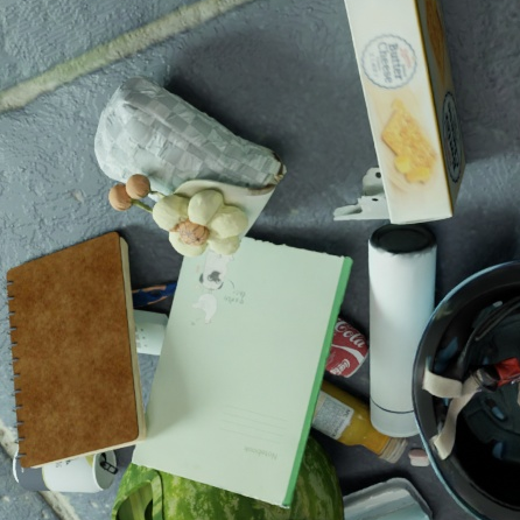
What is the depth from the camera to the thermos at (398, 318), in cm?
109.5
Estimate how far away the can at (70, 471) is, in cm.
133.0
